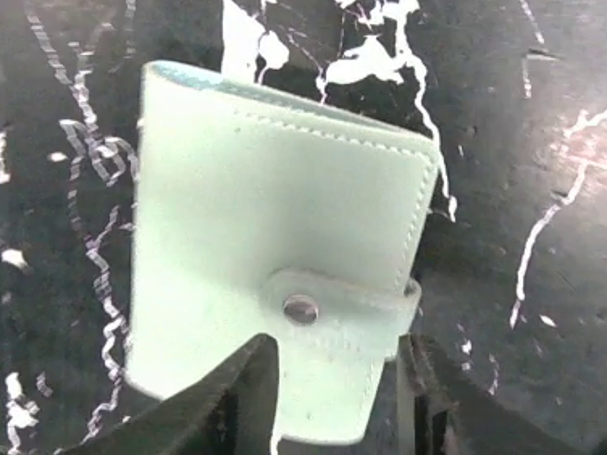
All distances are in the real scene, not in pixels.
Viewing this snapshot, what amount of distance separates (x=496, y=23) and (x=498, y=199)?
45mm

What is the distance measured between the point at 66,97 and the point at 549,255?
0.14 metres

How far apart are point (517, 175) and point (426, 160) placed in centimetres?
2.8

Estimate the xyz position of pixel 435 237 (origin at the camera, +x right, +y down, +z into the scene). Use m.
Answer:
(0.037, 0.003, 0.176)

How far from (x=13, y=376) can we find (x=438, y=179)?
6.79 inches

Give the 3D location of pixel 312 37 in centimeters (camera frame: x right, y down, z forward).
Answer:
(0.3, -4.6, 16.0)

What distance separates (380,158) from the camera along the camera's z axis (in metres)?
0.15

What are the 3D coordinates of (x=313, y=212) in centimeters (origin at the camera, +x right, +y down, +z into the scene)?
(0.3, -0.4, 16.6)

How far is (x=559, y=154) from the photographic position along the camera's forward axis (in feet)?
0.52

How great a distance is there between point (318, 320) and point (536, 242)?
0.06 m

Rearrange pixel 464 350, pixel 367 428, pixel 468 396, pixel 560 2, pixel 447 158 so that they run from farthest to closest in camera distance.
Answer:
pixel 367 428 → pixel 464 350 → pixel 447 158 → pixel 560 2 → pixel 468 396

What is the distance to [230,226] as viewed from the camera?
0.17 meters

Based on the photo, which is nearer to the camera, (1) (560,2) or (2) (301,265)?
(1) (560,2)

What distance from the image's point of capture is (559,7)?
5.64 inches

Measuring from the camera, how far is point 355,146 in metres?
0.16

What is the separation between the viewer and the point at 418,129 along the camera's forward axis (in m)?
0.16

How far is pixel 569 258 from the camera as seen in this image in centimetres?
16.9

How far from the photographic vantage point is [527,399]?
0.633ft

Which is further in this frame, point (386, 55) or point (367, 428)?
point (367, 428)

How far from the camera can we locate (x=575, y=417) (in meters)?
0.19

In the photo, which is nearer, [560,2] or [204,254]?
[560,2]

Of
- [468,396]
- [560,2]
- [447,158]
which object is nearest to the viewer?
[468,396]

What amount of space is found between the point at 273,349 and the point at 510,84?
0.09 metres
